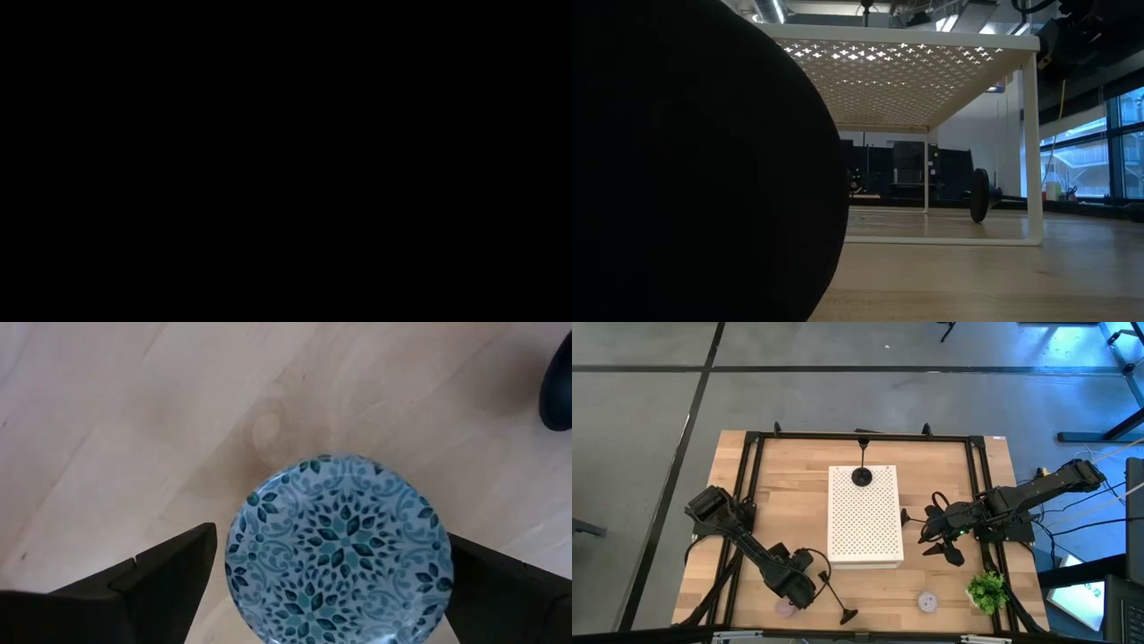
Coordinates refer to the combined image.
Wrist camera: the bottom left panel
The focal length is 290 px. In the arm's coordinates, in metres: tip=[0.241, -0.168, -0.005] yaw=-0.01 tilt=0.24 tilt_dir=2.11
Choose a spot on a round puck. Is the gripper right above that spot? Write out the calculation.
Round puck: pixel (339, 549)
Going straight down, the gripper lands at: (315, 536)
Gap right in the image ≈ 0.008 m
Gap up in the image ≈ 0.005 m (measured parallel to the ground, though from here the point appears below the landing spot)
Image right, in the arm's axes = (cos(yaw), sin(yaw)) = (cos(-0.01), sin(-0.01)) = (1.000, -0.010)
Image up, in the arm's axes = (-sin(yaw), cos(yaw)) = (0.010, 1.000)
Move = gap right * image right + gap up * image up = 0.008 * (1.000, -0.010) + 0.005 * (0.010, 1.000) = (0.008, 0.005) m
Target = tip + move = (0.241, -0.168) + (0.008, 0.005) = (0.249, -0.163) m
Length of the move = sqrt(0.008^2 + 0.005^2) = 0.009 m
Lined up (within 0.02 m)? 0.009 < 0.02, so yes
